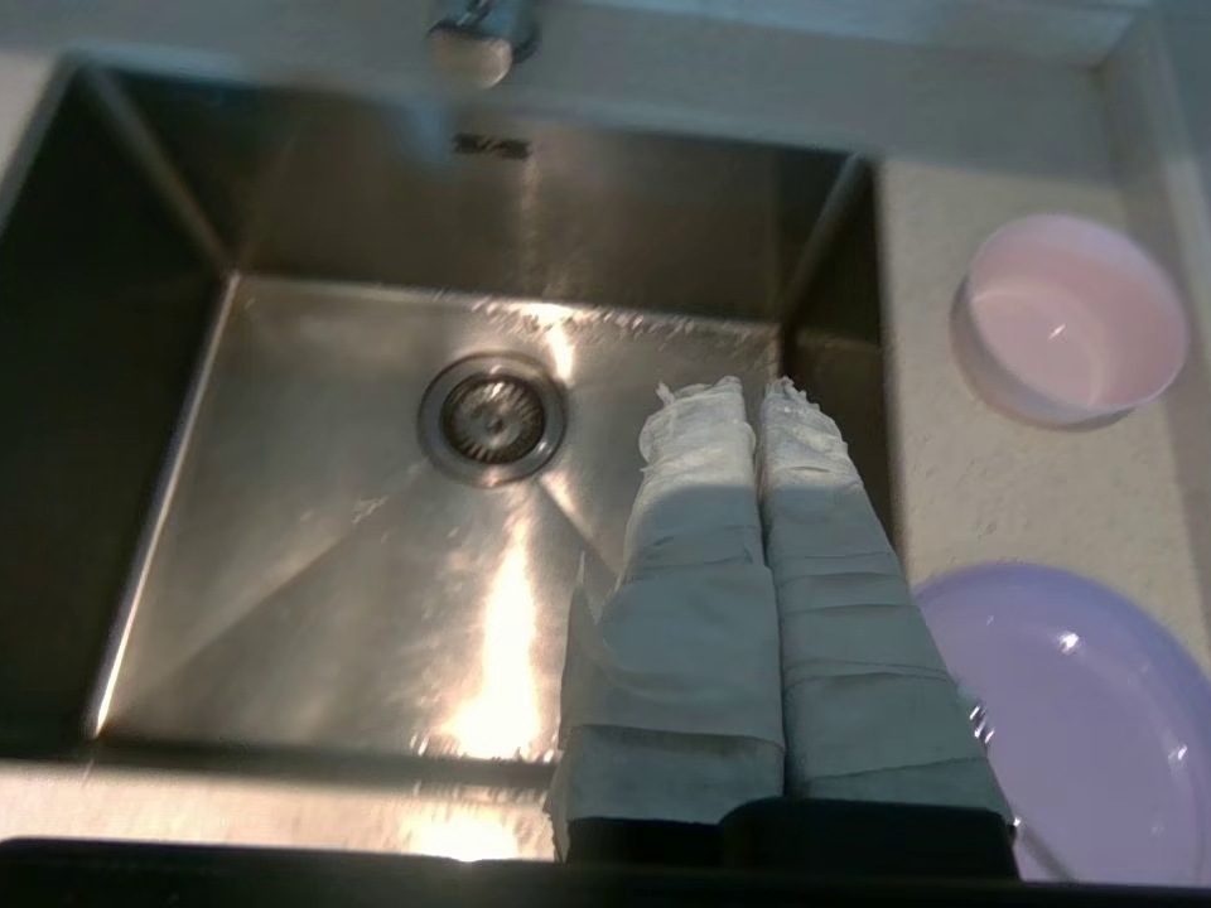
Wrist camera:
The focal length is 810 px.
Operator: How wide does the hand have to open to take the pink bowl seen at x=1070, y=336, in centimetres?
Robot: 12.0 centimetres
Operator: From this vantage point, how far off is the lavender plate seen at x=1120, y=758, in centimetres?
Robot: 37.8 centimetres
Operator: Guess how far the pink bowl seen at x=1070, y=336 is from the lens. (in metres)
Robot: 0.470 metres
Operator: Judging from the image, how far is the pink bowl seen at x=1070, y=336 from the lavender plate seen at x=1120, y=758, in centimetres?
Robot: 23.2 centimetres
